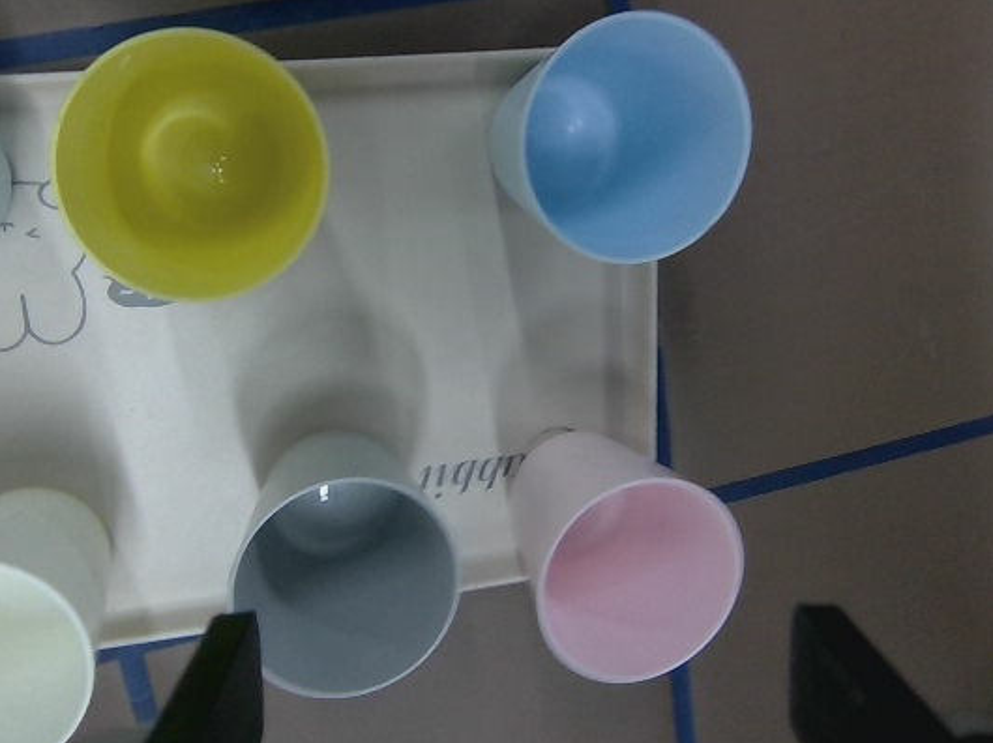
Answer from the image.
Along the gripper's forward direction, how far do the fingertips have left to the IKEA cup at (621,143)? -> around 19 cm
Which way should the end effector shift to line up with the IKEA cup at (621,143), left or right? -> right
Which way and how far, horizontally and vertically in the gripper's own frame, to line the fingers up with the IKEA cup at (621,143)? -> 5 cm right, then 10 cm up
